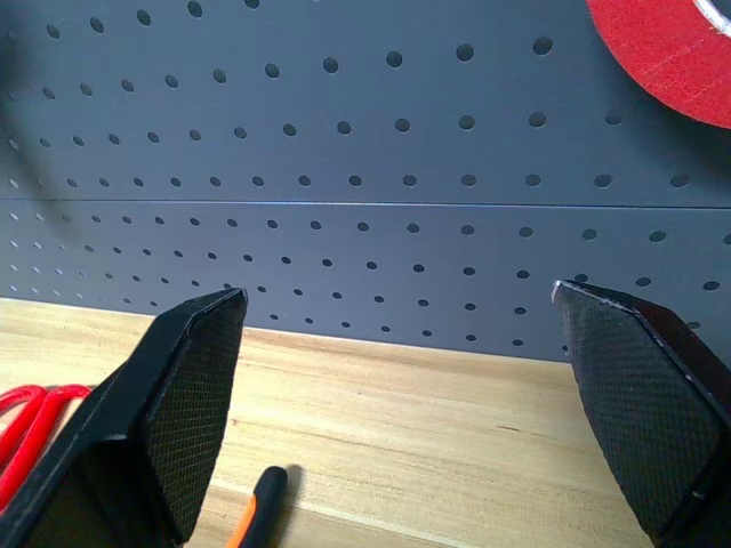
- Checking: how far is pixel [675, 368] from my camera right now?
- 6.5 cm
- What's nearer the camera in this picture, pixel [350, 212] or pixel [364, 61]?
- pixel [364, 61]
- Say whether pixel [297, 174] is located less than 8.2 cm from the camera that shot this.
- no
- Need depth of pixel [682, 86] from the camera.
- 11.9 cm
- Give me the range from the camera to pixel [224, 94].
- 18.5 cm
